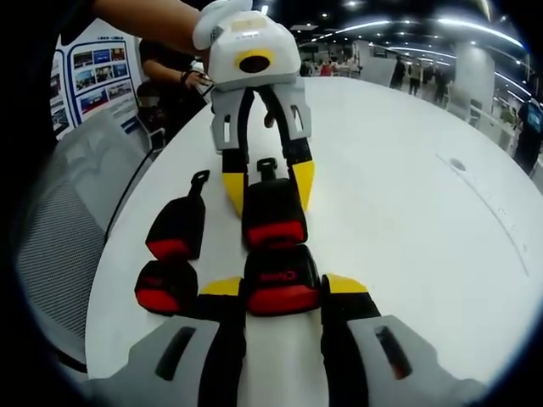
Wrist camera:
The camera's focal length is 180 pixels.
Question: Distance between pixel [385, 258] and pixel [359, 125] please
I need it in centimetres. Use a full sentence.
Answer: The Euclidean distance from pixel [385, 258] to pixel [359, 125] measures 32.4 centimeters.

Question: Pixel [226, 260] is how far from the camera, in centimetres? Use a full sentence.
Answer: The distance from the camera to pixel [226, 260] is 15.0 centimeters.

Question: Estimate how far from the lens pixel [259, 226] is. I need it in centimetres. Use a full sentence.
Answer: The camera depth at pixel [259, 226] is 13.3 centimeters.

